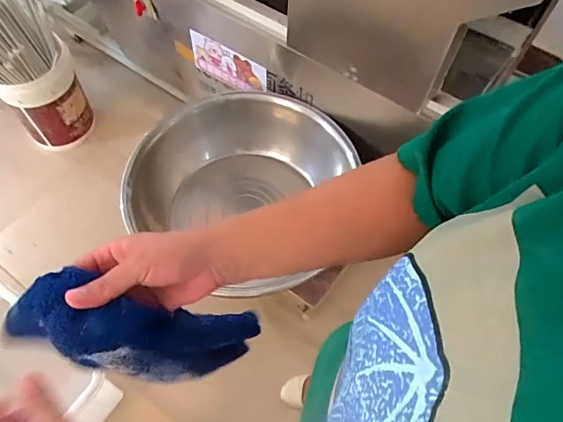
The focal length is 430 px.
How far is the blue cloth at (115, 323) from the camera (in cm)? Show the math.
Edge pixels: (16, 300), (240, 357)
Real span: about 21.8 cm
Apparent span = sqrt((240 - 16)^2 + (357 - 300)^2) = 231 px
Depth = focal length * real span / apparent span = 430 * 21.8 / 231 = 40.6 cm
